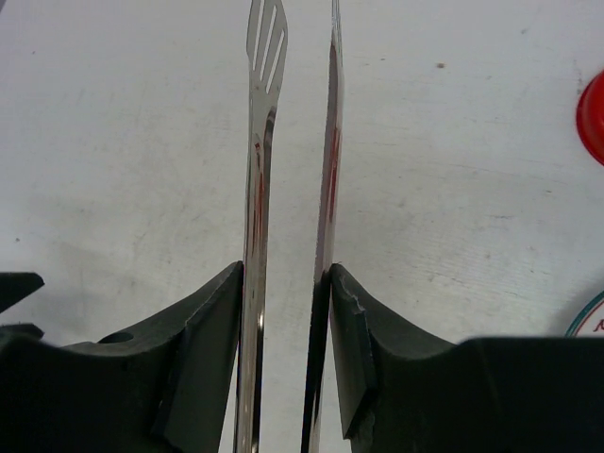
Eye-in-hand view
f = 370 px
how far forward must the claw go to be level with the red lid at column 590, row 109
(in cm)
16.8 centimeters
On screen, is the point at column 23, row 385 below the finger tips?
yes
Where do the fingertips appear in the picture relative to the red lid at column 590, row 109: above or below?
below
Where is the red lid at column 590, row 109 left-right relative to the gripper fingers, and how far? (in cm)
right: 22.4 centimeters
